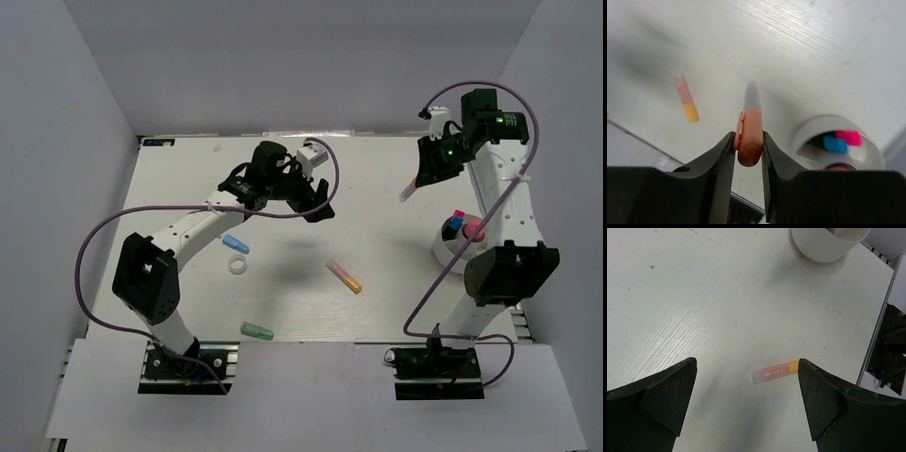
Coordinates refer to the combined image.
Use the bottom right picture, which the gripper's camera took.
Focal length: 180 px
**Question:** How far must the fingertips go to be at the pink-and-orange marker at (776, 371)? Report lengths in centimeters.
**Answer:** 20.9

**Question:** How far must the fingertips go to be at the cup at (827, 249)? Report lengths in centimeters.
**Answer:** 34.4

